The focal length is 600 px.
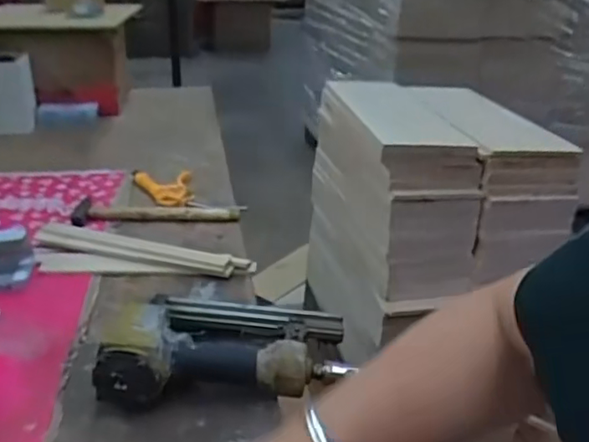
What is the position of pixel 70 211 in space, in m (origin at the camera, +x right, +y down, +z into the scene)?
(-0.352, -0.015, 0.920)

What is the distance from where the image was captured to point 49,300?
27.49 inches

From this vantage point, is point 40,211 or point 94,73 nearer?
point 40,211

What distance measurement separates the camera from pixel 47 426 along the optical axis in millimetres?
531

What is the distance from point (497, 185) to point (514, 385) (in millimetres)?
306

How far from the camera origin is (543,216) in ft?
2.123

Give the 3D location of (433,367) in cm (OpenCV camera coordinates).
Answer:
(8.4, 8.8, 36.5)

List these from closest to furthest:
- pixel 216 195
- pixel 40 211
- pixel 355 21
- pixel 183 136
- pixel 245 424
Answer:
pixel 245 424
pixel 40 211
pixel 216 195
pixel 183 136
pixel 355 21

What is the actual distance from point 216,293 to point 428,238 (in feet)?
0.847

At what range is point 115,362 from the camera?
0.518m

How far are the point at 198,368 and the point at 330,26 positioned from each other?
239.0 cm

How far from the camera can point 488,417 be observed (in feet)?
1.202

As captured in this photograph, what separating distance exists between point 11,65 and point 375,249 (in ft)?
2.852

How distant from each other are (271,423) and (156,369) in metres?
0.114

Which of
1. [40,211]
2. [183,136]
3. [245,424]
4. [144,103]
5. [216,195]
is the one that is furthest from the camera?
[144,103]

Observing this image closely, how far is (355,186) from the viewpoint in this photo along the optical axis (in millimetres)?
741

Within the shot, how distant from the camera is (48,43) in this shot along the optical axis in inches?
50.75

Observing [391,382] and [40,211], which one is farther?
[40,211]

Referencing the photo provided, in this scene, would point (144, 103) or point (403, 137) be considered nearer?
point (403, 137)

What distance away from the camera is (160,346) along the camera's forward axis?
0.540 meters

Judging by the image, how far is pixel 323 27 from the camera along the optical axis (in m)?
2.782

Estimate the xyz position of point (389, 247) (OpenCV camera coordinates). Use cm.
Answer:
(10.1, 2.8, 64.6)

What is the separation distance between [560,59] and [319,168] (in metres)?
1.739
